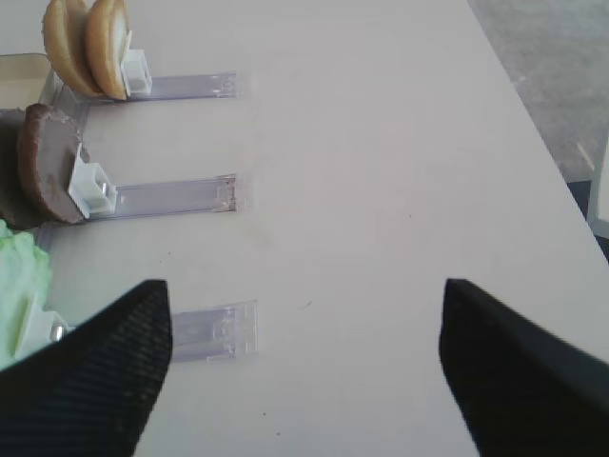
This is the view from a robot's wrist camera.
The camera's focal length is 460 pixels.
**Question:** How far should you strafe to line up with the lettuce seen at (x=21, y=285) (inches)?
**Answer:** left by 6.9 in

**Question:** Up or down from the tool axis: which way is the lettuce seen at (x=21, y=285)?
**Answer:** down

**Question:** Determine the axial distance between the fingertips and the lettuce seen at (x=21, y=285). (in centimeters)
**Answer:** 14.8 cm

